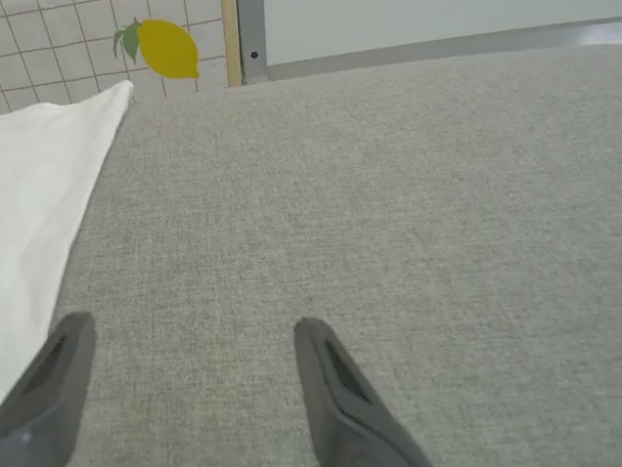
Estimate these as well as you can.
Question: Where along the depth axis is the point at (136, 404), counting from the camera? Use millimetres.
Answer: 123

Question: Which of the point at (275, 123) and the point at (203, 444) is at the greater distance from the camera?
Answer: point at (275, 123)

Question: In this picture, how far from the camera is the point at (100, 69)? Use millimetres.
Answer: 728

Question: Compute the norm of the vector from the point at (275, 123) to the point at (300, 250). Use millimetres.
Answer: 93

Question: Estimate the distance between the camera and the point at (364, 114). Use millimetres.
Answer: 250

